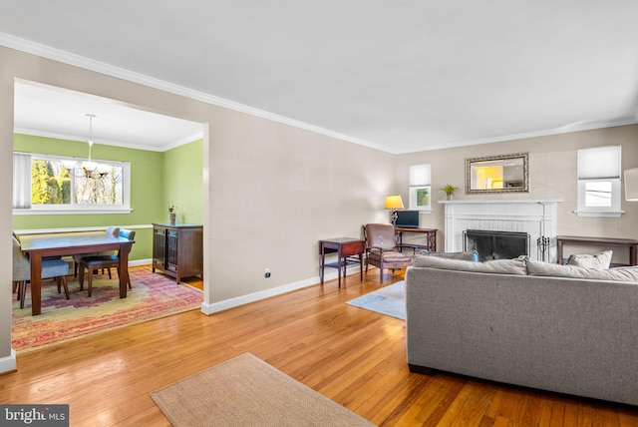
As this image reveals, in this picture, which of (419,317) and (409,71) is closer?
(419,317)

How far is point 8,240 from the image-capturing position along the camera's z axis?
7.75ft

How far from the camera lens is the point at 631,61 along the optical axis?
2.73 meters

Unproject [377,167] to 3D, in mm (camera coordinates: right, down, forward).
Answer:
(1242, -987, 6375)

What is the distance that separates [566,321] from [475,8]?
2.12 meters

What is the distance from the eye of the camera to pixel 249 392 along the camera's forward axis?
201 cm

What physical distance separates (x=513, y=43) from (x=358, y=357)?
2878mm

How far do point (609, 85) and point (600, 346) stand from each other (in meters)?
2.98

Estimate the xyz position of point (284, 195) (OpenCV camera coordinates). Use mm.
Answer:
(-512, -274, 4453)

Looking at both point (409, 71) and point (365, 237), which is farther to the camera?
point (365, 237)

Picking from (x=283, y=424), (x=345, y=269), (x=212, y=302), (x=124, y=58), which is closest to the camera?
(x=283, y=424)

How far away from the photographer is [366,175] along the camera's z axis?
19.9ft

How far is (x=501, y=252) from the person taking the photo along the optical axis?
18.0 feet

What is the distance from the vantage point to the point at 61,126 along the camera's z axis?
495 centimetres

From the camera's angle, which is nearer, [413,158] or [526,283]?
[526,283]

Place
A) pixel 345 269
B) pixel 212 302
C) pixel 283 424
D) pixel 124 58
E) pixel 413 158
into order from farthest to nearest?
pixel 413 158
pixel 345 269
pixel 212 302
pixel 124 58
pixel 283 424

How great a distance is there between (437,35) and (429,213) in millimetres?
4572

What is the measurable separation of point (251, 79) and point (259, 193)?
1504 millimetres

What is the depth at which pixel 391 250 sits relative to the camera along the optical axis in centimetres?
535

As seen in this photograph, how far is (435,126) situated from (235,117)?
10.3 feet

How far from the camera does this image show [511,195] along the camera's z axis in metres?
5.50

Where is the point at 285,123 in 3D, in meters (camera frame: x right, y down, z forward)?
(-0.50, -1.34, 4.46)

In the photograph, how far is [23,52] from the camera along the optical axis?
2402mm
